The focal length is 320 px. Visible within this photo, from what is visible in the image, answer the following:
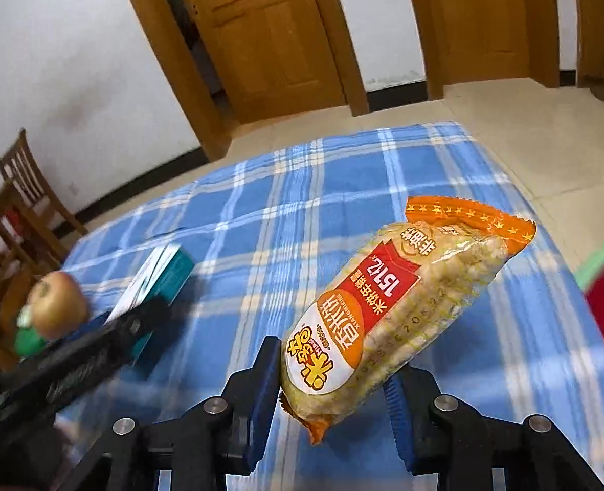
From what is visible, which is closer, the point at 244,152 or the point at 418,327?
the point at 418,327

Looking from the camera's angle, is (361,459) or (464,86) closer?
(361,459)

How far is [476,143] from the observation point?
0.244m

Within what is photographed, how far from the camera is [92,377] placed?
10.7cm

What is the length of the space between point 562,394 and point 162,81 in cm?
191.0

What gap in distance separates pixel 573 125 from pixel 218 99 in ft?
7.477

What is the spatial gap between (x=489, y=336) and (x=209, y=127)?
1905mm

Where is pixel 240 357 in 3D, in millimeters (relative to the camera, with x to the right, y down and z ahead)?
(-37, 65, 175)

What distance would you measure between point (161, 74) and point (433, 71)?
1496mm

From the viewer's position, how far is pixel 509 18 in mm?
1289

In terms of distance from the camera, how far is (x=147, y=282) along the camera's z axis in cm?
19.4

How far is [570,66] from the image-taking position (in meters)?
1.261

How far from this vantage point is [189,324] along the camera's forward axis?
0.206 m

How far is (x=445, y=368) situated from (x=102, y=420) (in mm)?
232

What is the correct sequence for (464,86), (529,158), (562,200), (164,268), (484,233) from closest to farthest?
1. (484,233)
2. (164,268)
3. (562,200)
4. (529,158)
5. (464,86)

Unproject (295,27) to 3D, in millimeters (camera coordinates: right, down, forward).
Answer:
(-71, -1255, 1512)

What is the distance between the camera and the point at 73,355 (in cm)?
10.3

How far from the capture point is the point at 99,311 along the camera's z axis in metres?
0.258

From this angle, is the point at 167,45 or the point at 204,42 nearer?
the point at 167,45

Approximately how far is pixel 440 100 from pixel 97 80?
199.1cm

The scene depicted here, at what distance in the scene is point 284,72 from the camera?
5.770 feet

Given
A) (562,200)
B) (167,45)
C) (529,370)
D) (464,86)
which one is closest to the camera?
(529,370)

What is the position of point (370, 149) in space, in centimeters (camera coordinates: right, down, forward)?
(6.2, -8.9, 27.8)
